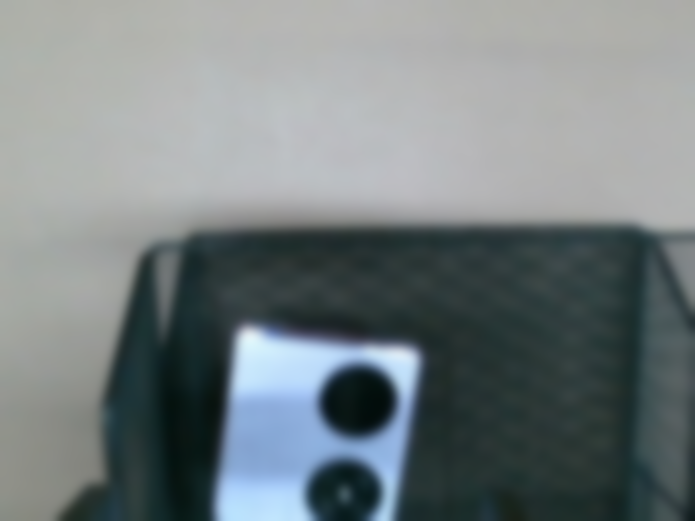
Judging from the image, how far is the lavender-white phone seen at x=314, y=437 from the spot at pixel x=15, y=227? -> 7.5 inches.
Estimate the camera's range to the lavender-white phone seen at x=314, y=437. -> 9.6 inches.
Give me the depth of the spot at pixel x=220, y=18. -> 12.1 inches.
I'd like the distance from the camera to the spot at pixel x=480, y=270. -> 12.8 inches.
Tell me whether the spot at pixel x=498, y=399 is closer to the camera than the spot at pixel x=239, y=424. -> No.
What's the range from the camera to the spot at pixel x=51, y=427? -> 12.7 inches.
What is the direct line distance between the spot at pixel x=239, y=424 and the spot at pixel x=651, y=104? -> 10.4 inches.
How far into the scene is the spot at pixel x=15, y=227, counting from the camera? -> 12.3 inches.
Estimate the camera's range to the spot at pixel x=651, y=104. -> 12.8 inches.
